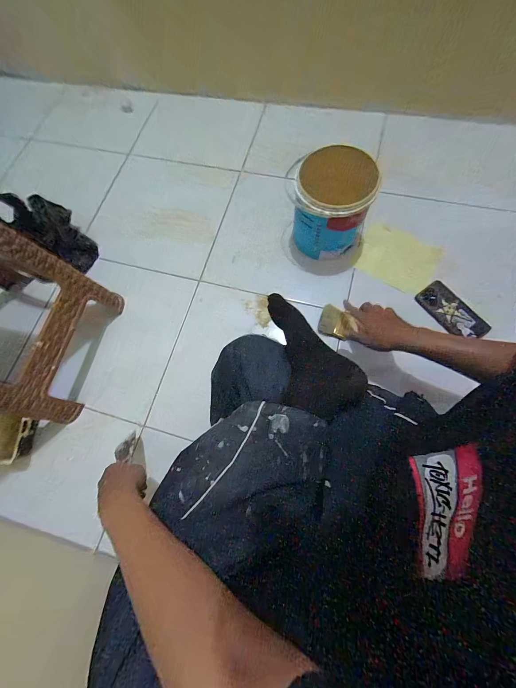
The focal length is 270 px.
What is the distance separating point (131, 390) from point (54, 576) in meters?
0.380

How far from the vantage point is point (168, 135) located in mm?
903

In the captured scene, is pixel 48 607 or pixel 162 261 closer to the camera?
pixel 48 607

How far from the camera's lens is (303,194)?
1.893ft

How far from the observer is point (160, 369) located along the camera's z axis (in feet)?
2.297

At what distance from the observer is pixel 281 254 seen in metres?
0.756

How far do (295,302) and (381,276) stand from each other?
0.249 metres

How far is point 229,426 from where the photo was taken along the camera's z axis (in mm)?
445

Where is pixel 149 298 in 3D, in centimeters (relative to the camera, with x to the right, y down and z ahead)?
(-31.0, -12.9, 75.7)

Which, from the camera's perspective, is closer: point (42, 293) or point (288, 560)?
point (288, 560)

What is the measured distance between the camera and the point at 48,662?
0.411 metres

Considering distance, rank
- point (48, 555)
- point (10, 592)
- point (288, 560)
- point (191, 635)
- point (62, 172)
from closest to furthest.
point (191, 635), point (288, 560), point (10, 592), point (48, 555), point (62, 172)

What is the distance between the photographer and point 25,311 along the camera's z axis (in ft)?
2.481

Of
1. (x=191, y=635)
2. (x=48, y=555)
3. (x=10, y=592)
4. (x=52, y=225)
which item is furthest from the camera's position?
(x=52, y=225)

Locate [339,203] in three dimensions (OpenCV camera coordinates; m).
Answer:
(0.217, -0.376, 0.710)

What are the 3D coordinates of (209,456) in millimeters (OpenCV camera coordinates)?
(-77, 180, 426)

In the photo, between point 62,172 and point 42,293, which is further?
point 62,172

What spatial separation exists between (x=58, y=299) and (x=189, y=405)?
14.34 inches

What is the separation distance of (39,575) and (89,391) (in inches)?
14.25

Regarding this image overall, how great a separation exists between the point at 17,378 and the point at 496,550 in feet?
2.467

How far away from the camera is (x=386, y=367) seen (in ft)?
2.076

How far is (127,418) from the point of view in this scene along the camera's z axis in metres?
0.644

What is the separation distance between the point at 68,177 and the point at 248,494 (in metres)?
1.398
